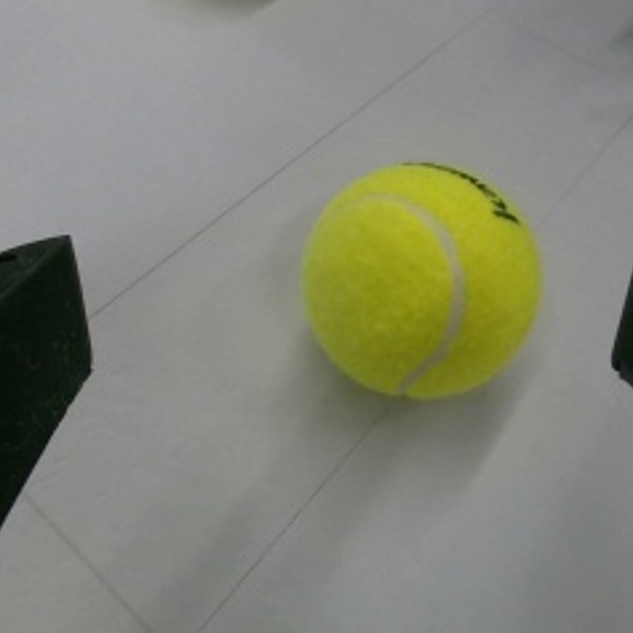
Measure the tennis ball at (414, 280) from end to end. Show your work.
Physical size ~ 6.1 cm
Opposite edges: (303, 280), (538, 280)
Apparent size = 538 - 303 = 235 px
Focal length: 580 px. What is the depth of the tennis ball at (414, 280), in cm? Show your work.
Distance = focal length * physical size / apparent size = 580 * 6.1 / 235 = 15.1 cm
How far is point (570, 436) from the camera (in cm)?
18.3
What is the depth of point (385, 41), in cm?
28.2
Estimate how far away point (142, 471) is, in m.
0.17
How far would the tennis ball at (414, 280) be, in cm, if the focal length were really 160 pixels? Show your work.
Distance = focal length * physical size / apparent size = 160 * 6.1 / 235 = 4.2 cm
